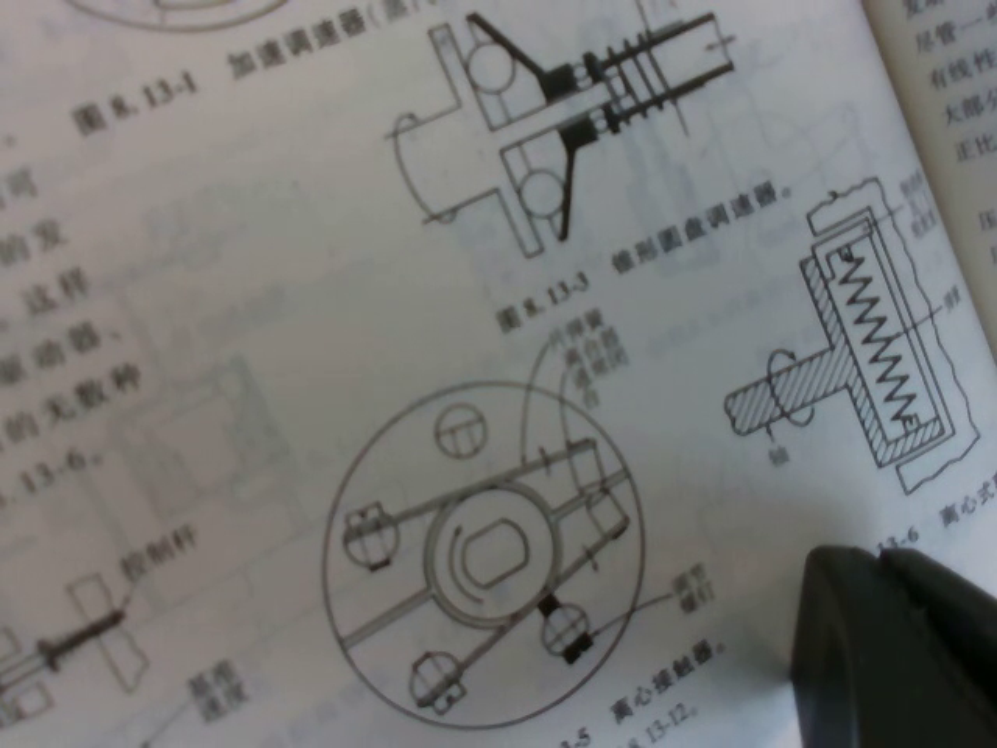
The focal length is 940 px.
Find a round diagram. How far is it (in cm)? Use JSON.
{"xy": [483, 564], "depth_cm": 10.9}
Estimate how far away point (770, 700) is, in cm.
11.9
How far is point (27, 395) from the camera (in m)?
0.095
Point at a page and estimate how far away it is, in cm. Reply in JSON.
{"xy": [461, 349], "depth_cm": 10.8}
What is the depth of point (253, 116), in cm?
10.2
